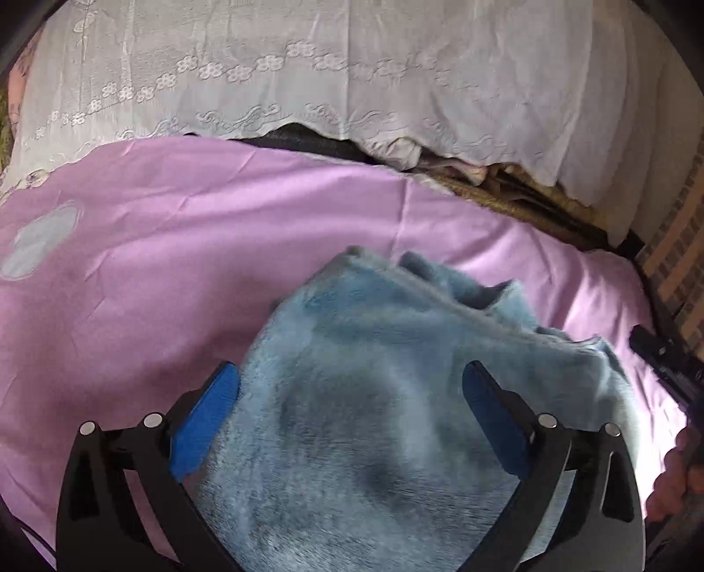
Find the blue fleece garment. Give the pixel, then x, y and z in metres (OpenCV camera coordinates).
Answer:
(379, 423), at (0.014, 0.067, 0.123)

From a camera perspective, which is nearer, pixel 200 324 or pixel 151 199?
pixel 200 324

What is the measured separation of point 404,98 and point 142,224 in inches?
18.40

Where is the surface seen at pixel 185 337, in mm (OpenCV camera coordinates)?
(-110, 33, 156)

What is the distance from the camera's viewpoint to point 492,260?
0.319m

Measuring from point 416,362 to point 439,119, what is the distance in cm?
47.1

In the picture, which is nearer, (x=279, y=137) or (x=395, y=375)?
(x=395, y=375)

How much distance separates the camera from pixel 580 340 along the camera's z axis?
0.260 metres

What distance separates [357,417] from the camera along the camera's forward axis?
0.122 meters

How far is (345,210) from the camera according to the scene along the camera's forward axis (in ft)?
1.054

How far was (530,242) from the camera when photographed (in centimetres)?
36.9

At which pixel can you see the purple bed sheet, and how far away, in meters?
(176, 247), 0.208 meters

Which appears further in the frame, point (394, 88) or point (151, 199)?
point (394, 88)

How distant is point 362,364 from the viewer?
138mm

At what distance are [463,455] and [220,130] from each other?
620 millimetres

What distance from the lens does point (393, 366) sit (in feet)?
0.463

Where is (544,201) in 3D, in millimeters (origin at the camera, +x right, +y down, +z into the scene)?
(462, -208, 498)

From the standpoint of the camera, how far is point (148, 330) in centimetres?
14.7

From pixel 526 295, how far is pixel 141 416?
400mm
